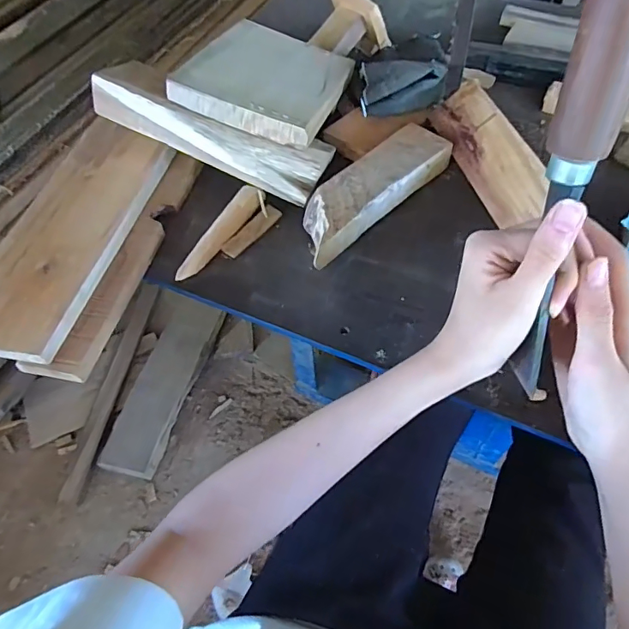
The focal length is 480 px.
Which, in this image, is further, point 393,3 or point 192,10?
point 192,10

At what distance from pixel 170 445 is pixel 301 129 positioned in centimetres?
88.3

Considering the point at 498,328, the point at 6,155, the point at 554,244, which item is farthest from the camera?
the point at 6,155

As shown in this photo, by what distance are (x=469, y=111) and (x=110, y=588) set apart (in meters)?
0.509

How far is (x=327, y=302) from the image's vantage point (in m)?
0.427

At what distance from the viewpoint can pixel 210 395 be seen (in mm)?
1205

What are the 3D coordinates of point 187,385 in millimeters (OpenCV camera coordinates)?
(-314, 174, 1185)

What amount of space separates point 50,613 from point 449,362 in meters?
0.271

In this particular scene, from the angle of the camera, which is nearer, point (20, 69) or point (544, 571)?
point (544, 571)

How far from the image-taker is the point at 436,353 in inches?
12.17

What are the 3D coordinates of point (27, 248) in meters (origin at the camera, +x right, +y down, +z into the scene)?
(-0.259, -0.059, 0.435)

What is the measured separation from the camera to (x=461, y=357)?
30.1 cm

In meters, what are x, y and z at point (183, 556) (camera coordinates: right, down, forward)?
(-0.086, 0.159, 0.316)

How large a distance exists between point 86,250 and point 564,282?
380mm

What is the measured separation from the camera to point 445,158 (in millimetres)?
490

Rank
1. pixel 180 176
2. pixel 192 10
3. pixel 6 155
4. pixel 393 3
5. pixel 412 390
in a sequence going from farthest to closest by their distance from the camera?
pixel 192 10
pixel 6 155
pixel 393 3
pixel 180 176
pixel 412 390

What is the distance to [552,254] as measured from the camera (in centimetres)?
24.7

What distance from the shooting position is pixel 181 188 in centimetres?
50.3

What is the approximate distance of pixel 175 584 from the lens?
310mm

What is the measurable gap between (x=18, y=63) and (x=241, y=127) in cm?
119.4

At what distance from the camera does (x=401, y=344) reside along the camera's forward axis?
1.291 ft

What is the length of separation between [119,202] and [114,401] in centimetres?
83.4
